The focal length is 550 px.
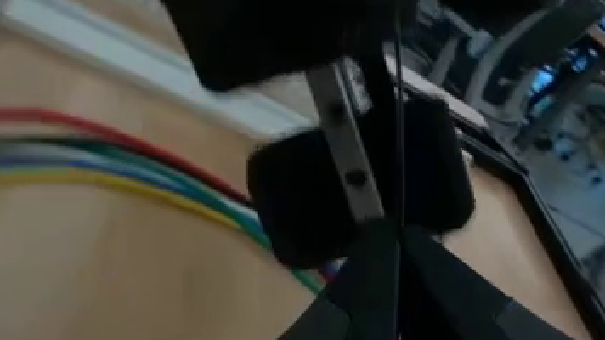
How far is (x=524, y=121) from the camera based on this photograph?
265.2 centimetres

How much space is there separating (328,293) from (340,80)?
0.089m

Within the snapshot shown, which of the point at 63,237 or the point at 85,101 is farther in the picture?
the point at 85,101

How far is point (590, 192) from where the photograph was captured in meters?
4.000

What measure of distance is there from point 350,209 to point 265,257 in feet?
0.565

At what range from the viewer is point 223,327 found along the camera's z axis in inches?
10.80

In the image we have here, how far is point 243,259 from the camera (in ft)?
1.033

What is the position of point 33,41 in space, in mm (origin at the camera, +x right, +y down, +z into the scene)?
(-164, -79, 349)

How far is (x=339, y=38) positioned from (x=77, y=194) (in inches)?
7.71

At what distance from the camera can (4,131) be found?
28.4 centimetres

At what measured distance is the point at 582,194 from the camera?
3.879m

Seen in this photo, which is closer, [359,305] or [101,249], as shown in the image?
[359,305]

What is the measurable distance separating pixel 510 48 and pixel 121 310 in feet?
7.474

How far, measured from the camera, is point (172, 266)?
283 mm

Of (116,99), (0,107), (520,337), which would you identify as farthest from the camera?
(116,99)

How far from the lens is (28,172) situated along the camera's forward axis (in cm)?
27.3

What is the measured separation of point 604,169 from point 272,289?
15.859 feet

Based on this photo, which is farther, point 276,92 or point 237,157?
point 276,92

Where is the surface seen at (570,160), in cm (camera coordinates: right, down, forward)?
(215.3, -7.4, 427.8)

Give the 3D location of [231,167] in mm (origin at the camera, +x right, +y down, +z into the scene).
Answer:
(-45, -2, 368)

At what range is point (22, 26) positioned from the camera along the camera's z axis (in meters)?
0.351

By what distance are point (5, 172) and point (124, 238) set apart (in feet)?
0.202

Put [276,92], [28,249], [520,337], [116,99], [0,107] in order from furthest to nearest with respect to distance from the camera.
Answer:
[276,92]
[116,99]
[0,107]
[28,249]
[520,337]
